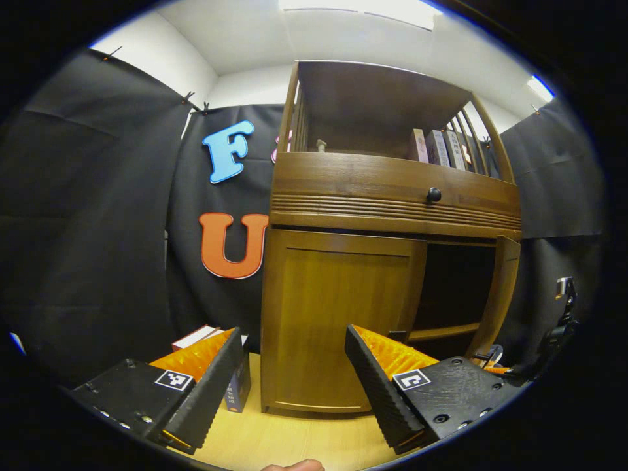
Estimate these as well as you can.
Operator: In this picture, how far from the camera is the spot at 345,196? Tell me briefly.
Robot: Somewhere near 0.327 meters.
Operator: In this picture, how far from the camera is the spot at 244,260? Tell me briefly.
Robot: Somewhere near 0.815 meters.
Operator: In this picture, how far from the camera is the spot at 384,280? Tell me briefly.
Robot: Somewhere near 0.331 meters.
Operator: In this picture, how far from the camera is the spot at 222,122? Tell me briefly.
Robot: Somewhere near 0.858 meters.
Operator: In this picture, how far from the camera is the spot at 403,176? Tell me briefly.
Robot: Somewhere near 0.326 meters.
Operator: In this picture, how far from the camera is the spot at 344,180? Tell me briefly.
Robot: Somewhere near 0.330 meters.
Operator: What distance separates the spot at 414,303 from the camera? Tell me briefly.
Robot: 0.329 meters.
